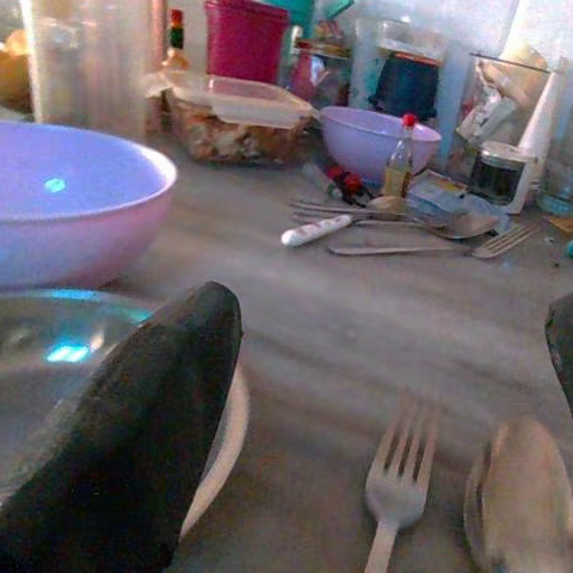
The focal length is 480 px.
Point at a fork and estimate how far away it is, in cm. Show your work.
Position in the image: (398, 478)
Opposite edges: (365, 483), (427, 494)
Size in the image = √((427 - 365)² + (494 - 483)²) = 63 px
Real size ≈ 2.3 cm
Distance from the camera = focal length · real size / size in the image = 480 · 2.3 / 63 = 17.5 cm
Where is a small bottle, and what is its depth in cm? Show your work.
Position in the image: (398, 173)
Opposite edges: (395, 195), (406, 114)
Size in the image = √((406 - 395)² + (195 - 114)²) = 82 px
Real size ≈ 7.5 cm
Distance from the camera = focal length · real size / size in the image = 480 · 7.5 / 82 = 43.9 cm
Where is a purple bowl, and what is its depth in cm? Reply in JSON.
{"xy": [361, 136], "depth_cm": 48.3}
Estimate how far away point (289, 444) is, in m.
0.186
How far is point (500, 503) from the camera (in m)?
0.178
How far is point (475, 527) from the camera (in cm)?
16.8
